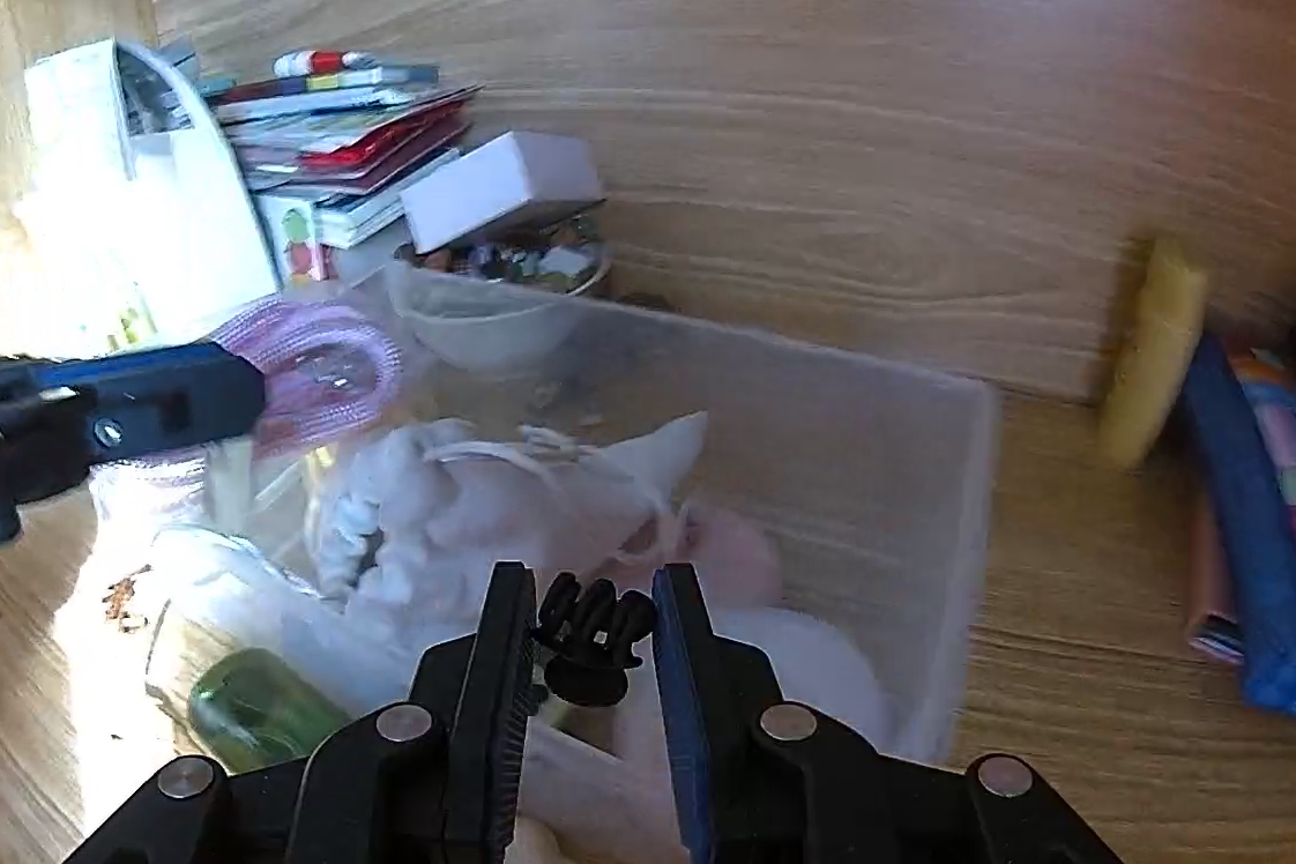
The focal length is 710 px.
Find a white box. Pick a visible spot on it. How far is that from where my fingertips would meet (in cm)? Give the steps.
Where the fingertips would meet: pixel (595, 606), depth: about 12.9 cm
White box: pixel (523, 178), depth: about 29.3 cm
Ahead = object depth - fingertip depth = 29.3 - 12.9 = 16.4 cm
Right of the fingertips: about -2.9 cm
Down from the fingertips: about -13.6 cm
Straight-line distance = sqrt(ahead^2 + right^2 + down^2) = sqrt(16.4^2 + (-2.9)^2 + (-13.6)^2) = 21.5 cm
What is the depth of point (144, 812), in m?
0.055
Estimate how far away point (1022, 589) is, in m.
0.220
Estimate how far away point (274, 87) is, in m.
0.339
